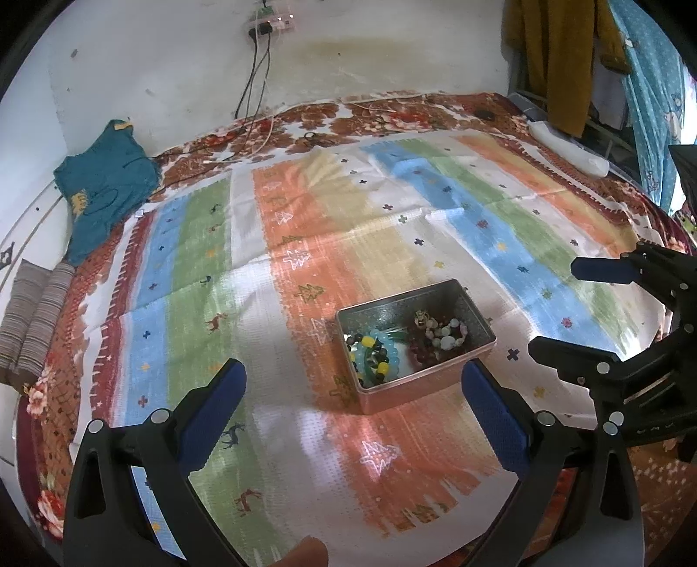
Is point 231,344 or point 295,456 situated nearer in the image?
point 295,456

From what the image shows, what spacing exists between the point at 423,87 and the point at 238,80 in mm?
771

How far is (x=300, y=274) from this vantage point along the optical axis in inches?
15.06

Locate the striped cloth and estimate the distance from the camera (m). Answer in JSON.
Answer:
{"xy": [305, 210], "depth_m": 0.489}

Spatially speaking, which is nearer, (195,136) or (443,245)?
(443,245)

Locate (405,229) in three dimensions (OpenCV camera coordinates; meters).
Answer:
(0.087, -0.097, 0.431)

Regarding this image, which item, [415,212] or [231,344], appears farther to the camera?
[415,212]

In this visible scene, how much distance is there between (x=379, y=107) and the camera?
33.09 inches

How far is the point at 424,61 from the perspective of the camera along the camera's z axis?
0.816 m

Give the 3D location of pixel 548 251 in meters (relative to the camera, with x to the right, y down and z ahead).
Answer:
(0.358, -0.065, 0.391)

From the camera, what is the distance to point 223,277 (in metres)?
0.362

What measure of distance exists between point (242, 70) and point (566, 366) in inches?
44.62

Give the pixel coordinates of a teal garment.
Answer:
[105, 183]

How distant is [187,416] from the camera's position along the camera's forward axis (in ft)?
0.219

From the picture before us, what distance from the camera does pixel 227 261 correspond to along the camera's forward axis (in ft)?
1.325

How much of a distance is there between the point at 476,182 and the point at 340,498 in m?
0.643

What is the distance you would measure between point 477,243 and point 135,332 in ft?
1.906

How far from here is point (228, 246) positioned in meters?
0.430

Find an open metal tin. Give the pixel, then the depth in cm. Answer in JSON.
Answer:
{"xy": [475, 323], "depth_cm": 25.5}

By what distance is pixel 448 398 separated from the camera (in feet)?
0.814

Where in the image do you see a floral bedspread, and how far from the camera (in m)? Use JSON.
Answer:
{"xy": [392, 114], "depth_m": 0.828}
